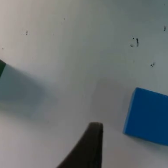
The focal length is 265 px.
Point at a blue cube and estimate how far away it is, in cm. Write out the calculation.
Location: (152, 116)
Edge pixels: (146, 140), (158, 93)
Apparent span = √((158 - 146)² + (140 - 93)²) = 49 px
Real span ≈ 5.0 cm
Depth = focal length · real span / apparent span = 265 · 5.0 / 49 = 27.0 cm
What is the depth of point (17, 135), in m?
0.32
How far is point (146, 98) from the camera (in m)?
0.28
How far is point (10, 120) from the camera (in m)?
0.32
